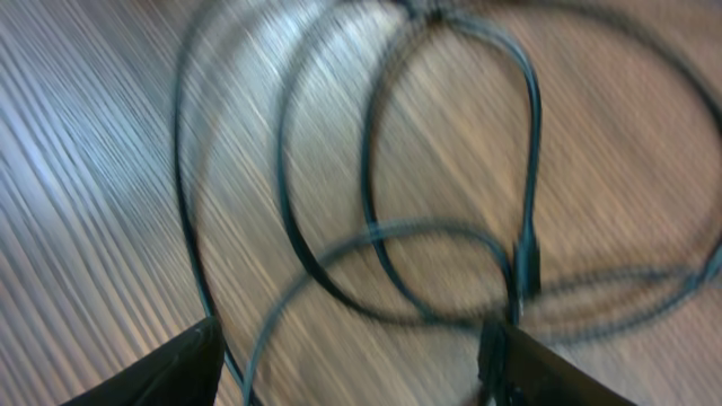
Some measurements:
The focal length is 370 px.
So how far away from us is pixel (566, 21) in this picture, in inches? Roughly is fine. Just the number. 5
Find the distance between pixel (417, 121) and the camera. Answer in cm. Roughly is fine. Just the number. 14
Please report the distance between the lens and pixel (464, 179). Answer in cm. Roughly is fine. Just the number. 13
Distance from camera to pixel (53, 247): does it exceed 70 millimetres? Yes.
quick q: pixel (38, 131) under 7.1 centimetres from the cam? No.
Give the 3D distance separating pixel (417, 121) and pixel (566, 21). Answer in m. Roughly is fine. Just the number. 0.06
